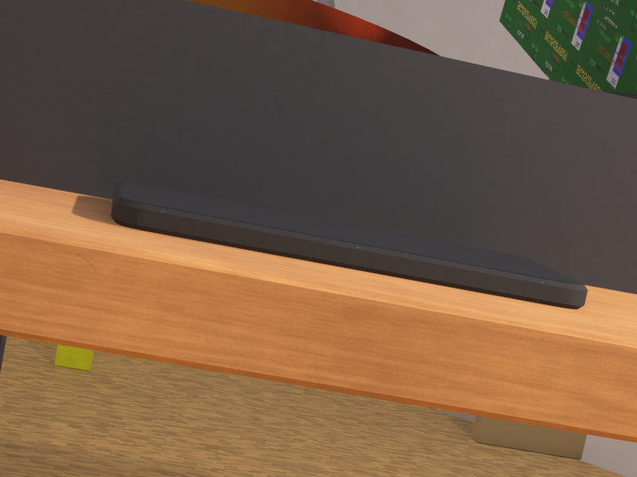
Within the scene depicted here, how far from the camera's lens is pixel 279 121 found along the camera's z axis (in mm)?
477

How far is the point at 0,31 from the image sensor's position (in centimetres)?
45.2

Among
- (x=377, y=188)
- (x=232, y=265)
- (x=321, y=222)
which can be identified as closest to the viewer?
(x=232, y=265)

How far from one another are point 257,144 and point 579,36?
0.911 ft

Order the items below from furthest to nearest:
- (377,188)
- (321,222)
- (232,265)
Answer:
(377,188) > (321,222) > (232,265)

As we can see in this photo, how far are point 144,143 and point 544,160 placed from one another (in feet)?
0.502

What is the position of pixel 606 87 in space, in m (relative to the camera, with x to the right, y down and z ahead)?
(0.144, -0.075, 0.651)

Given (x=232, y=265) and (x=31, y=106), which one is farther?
(x=31, y=106)

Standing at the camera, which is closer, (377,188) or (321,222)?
(321,222)

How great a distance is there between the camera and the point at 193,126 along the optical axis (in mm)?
471

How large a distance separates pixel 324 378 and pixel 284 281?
29mm

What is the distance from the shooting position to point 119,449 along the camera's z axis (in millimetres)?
2842

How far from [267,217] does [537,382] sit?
0.111 meters

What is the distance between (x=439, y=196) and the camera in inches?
19.47

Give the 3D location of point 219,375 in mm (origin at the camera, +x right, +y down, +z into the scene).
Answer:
(-288, 399, 3791)

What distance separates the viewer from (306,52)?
1.562 feet

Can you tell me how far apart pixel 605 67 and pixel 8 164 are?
32.6 centimetres

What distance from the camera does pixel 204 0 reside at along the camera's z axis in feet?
1.938

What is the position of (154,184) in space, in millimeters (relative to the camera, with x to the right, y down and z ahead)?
(-59, -19, 471)

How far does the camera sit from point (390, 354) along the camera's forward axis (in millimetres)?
360

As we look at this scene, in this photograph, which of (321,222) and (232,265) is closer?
(232,265)

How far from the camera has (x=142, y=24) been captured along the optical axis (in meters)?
0.462

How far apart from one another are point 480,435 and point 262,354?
10.867ft
